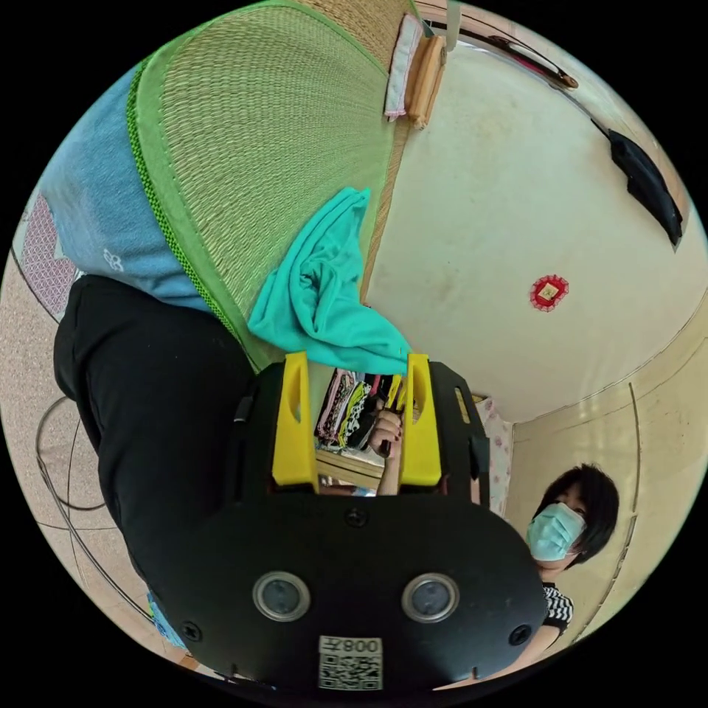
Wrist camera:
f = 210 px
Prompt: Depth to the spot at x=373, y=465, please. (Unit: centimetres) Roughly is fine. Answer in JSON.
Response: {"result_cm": 182}

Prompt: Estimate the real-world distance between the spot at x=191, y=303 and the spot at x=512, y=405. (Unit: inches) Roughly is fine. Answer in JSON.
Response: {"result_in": 124}

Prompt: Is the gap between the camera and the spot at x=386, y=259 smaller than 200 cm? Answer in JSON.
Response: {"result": true}

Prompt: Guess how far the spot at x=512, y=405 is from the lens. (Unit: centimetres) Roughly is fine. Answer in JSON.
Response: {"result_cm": 227}

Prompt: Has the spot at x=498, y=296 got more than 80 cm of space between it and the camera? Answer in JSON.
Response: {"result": true}

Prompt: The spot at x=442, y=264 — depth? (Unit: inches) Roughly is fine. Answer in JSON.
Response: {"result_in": 44}

